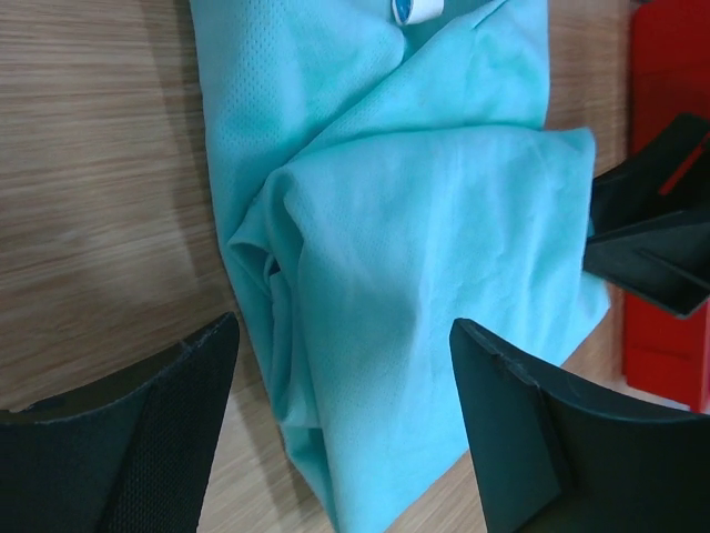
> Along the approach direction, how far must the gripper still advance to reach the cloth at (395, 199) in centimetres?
3.2
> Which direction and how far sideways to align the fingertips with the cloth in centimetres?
right: 1.7
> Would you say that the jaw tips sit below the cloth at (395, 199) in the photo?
yes
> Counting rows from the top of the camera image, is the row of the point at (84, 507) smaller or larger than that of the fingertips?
larger
